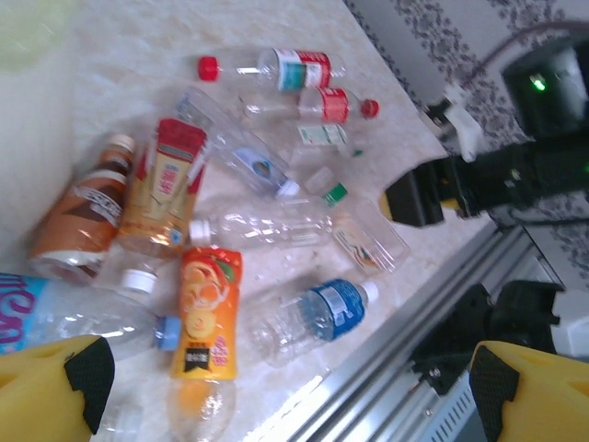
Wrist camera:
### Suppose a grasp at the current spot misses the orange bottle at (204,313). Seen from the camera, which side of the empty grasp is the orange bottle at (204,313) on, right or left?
left

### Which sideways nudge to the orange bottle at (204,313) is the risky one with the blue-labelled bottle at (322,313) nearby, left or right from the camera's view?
right

